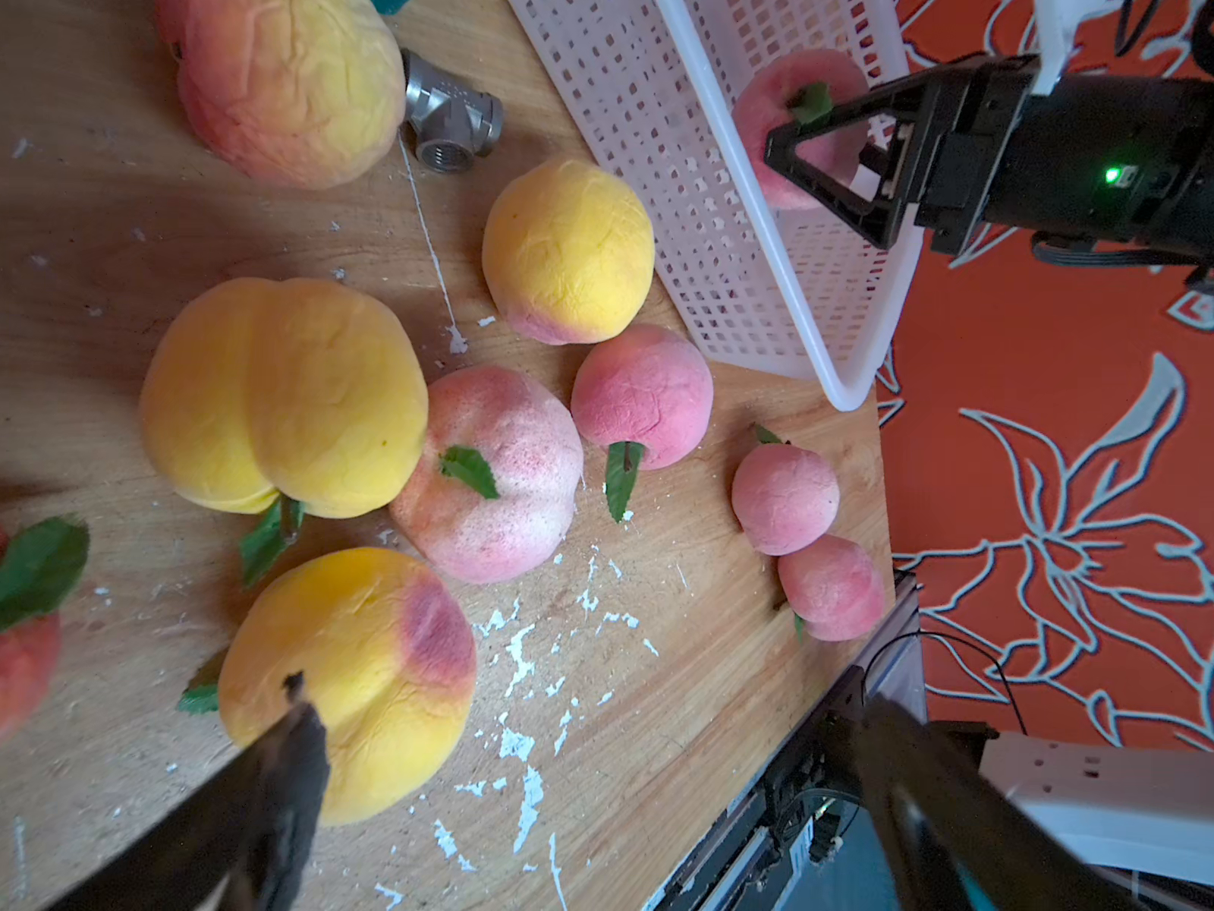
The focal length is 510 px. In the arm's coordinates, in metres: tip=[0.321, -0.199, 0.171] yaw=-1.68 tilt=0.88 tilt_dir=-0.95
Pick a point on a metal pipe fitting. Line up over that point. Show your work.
Metal pipe fitting: at (454, 115)
Going straight down, the gripper lands at: (396, 632)
Gap right in the picture ≈ 0.038 m
Gap up in the picture ≈ 0.193 m
Picture right, in the arm's axes = (cos(yaw), sin(yaw)) = (cos(-1.68), sin(-1.68)) = (-0.109, -0.994)
Picture up, in the arm's axes = (-sin(yaw), cos(yaw)) = (0.994, -0.109)
Move = gap right * picture right + gap up * picture up = 0.038 * (-0.109, -0.994) + 0.193 * (0.994, -0.109) = (0.188, -0.059) m
Target = tip + move = (0.321, -0.199) + (0.188, -0.059) = (0.509, -0.258) m
Length of the move = sqrt(0.188^2 + (-0.059)^2) = 0.197 m
Lined up before the move (within 0.02 m)? 0.197 >= 0.02, so no
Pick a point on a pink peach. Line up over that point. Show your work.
Pink peach: at (646, 384)
Going straight down, the gripper lands at: (396, 632)
Gap right in the picture ≈ 0.125 m
Gap up in the picture ≈ 0.086 m
Picture right, in the arm's axes = (cos(yaw), sin(yaw)) = (cos(-1.68), sin(-1.68)) = (-0.109, -0.994)
Picture up, in the arm's axes = (-sin(yaw), cos(yaw)) = (0.994, -0.109)
Move = gap right * picture right + gap up * picture up = 0.125 * (-0.109, -0.994) + 0.086 * (0.994, -0.109) = (0.072, -0.134) m
Target = tip + move = (0.321, -0.199) + (0.072, -0.134) = (0.393, -0.333) m
Length of the move = sqrt(0.072^2 + (-0.134)^2) = 0.152 m
Lined up before the move (within 0.02 m)? 0.152 >= 0.02, so no
